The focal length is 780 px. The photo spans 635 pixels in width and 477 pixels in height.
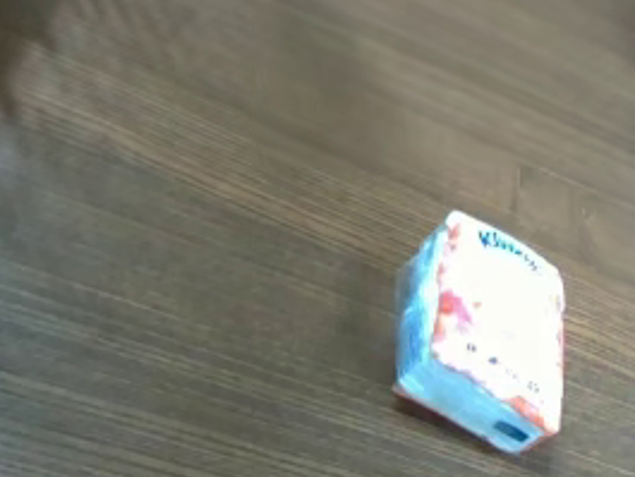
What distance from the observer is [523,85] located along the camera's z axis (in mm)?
412

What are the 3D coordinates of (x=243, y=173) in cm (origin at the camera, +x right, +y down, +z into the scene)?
(-2.7, -2.4, 30.3)

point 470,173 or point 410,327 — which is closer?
point 410,327

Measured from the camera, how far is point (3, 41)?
30.4 centimetres

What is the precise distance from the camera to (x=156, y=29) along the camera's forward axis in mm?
338

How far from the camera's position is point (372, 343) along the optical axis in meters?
0.271

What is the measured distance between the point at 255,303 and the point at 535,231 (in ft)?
0.463

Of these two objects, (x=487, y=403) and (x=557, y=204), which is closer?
(x=487, y=403)

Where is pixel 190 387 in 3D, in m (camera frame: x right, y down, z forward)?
(-0.038, 0.045, 0.239)

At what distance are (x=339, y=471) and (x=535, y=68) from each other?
27.7 cm

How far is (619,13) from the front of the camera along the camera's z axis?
20.04 inches

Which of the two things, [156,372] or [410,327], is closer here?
[156,372]

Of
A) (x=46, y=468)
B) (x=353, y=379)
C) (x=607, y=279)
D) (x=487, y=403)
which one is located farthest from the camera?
(x=607, y=279)

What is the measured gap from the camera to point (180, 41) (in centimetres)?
33.7

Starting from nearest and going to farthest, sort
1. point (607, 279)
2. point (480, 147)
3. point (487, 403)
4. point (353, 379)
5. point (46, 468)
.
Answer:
point (46, 468), point (487, 403), point (353, 379), point (607, 279), point (480, 147)

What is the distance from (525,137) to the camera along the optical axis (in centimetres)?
38.2

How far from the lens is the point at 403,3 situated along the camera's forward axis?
16.48 inches

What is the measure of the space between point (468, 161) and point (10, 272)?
200mm

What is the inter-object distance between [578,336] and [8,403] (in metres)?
0.210

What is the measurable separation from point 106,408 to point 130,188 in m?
0.085

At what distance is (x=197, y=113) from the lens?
0.314 meters

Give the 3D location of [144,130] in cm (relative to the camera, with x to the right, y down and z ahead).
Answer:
(-6.2, -3.9, 29.9)

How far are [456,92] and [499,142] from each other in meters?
0.035
